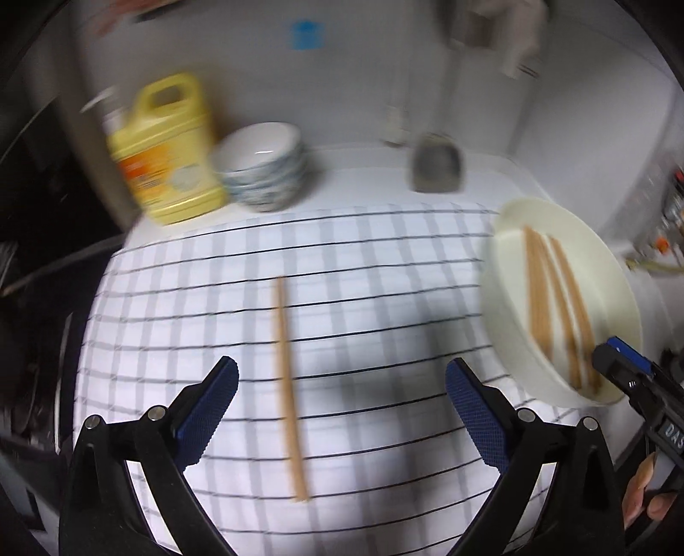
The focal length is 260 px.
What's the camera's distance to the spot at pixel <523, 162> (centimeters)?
Approx. 40 cm
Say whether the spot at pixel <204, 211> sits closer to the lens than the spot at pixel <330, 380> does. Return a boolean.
False
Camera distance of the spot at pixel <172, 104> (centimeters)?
Approx. 22 cm
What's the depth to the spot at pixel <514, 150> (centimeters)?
Approx. 41 cm
